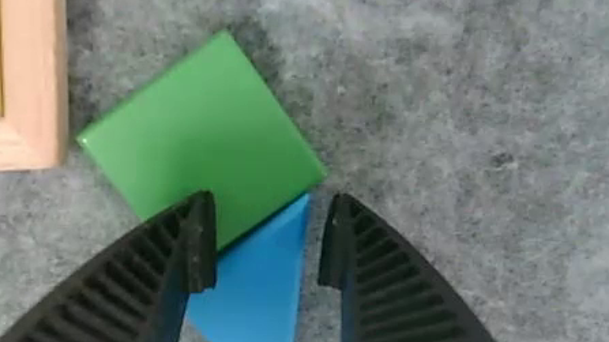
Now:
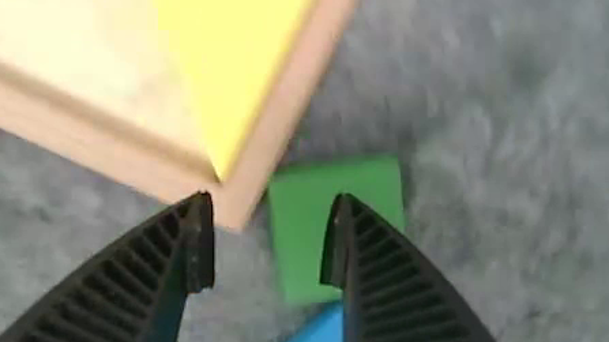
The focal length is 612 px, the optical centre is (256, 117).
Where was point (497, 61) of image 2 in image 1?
out of view
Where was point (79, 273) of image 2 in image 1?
on the gripper
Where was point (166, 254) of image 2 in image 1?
on the gripper
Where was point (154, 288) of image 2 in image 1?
on the gripper
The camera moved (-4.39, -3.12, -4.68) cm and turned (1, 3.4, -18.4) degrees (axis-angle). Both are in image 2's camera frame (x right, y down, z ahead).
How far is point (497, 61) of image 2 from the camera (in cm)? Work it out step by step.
Same point in image 1: out of view, so can't triangulate
Estimated depth ≈ 17.2 cm
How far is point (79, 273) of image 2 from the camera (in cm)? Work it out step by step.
Same point in image 1: it moves with the camera, so can't triangulate
Estimated depth ≈ 9.9 cm
